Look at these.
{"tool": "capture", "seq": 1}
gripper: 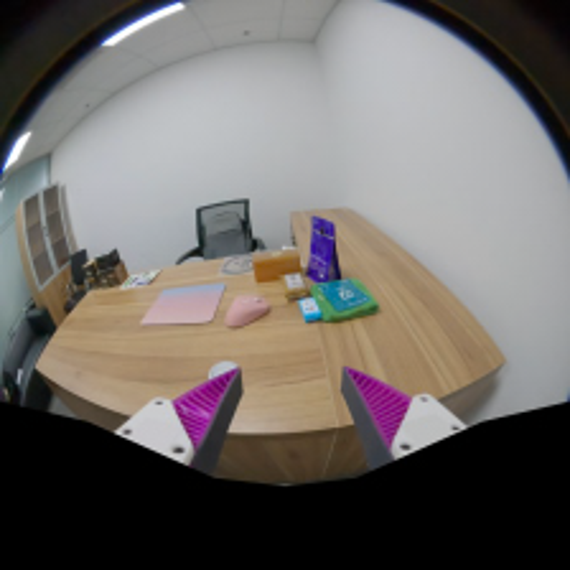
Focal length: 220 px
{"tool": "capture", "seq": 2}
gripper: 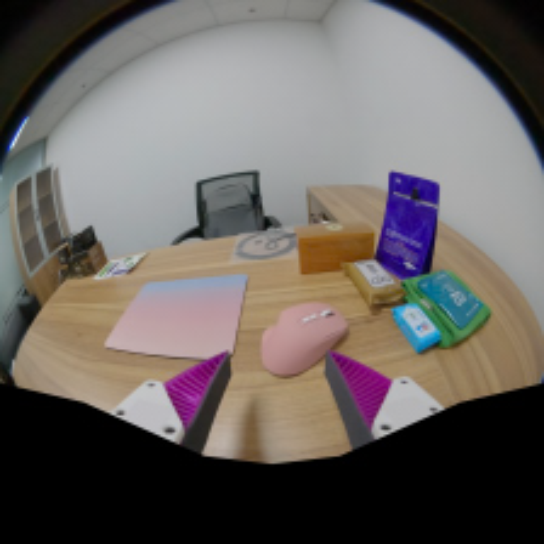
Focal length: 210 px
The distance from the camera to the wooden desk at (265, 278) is forty-two centimetres.
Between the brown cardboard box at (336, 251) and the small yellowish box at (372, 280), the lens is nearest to the small yellowish box.
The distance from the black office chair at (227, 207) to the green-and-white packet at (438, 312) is one hundred sixteen centimetres.
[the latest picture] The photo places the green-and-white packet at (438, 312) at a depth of twenty-three centimetres.
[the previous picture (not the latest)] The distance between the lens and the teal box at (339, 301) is fifty-four centimetres.
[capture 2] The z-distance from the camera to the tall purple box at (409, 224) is thirty-two centimetres.
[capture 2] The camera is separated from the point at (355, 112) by one hundred sixteen centimetres.
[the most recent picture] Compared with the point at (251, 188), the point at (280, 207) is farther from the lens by forty-six centimetres.
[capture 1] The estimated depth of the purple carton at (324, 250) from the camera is sixty-three centimetres.
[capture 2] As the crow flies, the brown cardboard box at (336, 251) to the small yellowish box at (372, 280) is ten centimetres.
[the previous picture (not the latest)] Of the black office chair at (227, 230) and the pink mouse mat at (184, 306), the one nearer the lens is the pink mouse mat.
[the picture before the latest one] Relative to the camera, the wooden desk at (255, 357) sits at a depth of forty-five centimetres.
